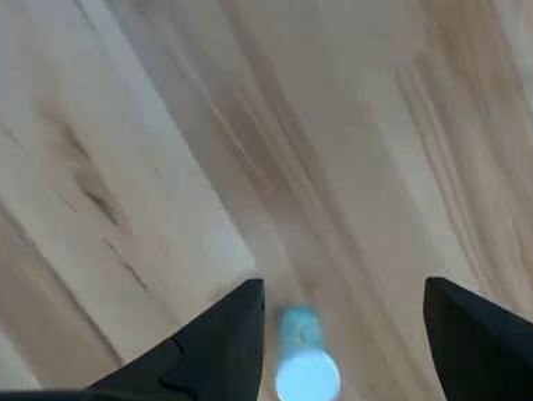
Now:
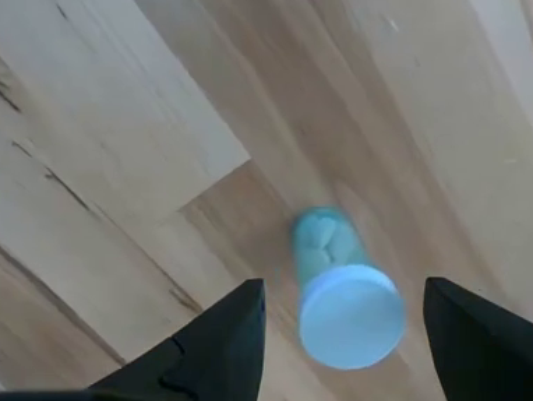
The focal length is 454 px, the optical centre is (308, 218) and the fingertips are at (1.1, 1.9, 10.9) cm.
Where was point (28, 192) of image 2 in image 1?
[110, 275]
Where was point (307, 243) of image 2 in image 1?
[288, 329]
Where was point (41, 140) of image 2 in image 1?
[126, 244]
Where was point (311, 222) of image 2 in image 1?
[292, 315]
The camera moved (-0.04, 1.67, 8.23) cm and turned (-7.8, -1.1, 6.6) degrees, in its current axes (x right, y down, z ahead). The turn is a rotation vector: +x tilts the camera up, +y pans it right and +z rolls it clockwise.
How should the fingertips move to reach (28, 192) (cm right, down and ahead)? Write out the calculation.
Same point in image 1: (110, 275)
Lens distortion: small
Corrected for the turn = (110, 275) rotated by (7.8, 1.1, -6.6) degrees = (127, 234)
Disparity in x = 127 − 28 = 99 px
Pixels from centre = 127 − 308 = -181 px
Depth = (focal length × move right − pixels from centre × move ahead) ÷ disparity = (454 × (-0.04) − (-181) × 8.23) ÷ 99 = (-18.16 − (-1489.63)) ÷ 99 = 1471.47 ÷ 99 = 14.9 cm
Right of the camera = (x − centre x) × depth ÷ focal length = (28 − 308) × 14.9 ÷ 454 = -9.2 cm
Down from the camera = (y − centre y) × depth ÷ focal length = (192 − 218) × 14.9 ÷ 454 = -0.9 cm
From the fingertips = (right, down, depth) − fingertips = (-9.2, -0.9, 14.9) − (1.1, 1.9, 10.9) = (-10.3, -2.8, 4.0) cm
Between the fingers? no
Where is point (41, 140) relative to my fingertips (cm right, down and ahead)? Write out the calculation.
Same point in image 1: (126, 244)
Lens distortion: small
Corrected for the turn = (126, 244) rotated by (7.8, 1.1, -6.6) degrees = (137, 202)
Disparity in x = 137 − 41 = 96 px
Pixels from centre = 137 − 308 = -171 px
Depth = (focal length × move right − pixels from centre × move ahead) ÷ disparity = (454 × (-0.04) − (-171) × 8.23) ÷ 96 = (-18.16 − (-1407.33)) ÷ 96 = 1389.17 ÷ 96 = 14.5 cm
Right of the camera = (x − centre x) × depth ÷ focal length = (41 − 308) × 14.5 ÷ 454 = -8.5 cm
Down from the camera = (y − centre y) × depth ÷ focal length = (140 − 218) × 14.5 ÷ 454 = -2.5 cm
From the fingertips = (right, down, depth) − fingertips = (-8.5, -2.5, 14.5) − (1.1, 1.9, 10.9) = (-9.6, -4.4, 3.6) cm
Between the fingers? no
